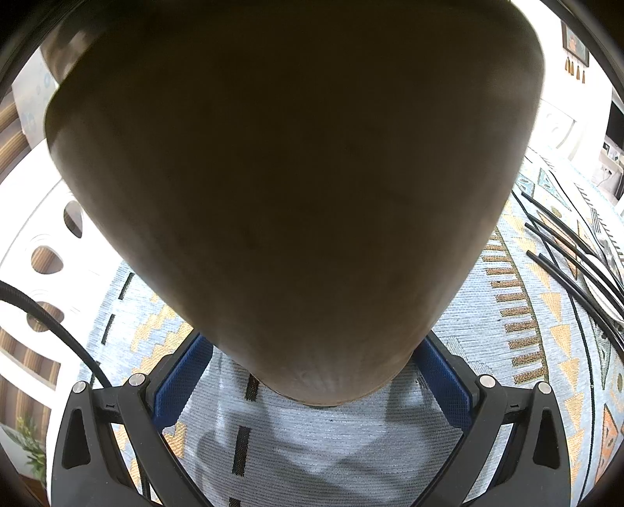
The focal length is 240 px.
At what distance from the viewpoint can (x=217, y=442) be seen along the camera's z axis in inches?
3.83

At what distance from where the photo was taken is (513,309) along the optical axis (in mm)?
123

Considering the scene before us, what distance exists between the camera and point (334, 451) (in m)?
0.092

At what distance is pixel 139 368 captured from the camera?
127mm

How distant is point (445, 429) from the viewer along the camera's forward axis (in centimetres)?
8.9
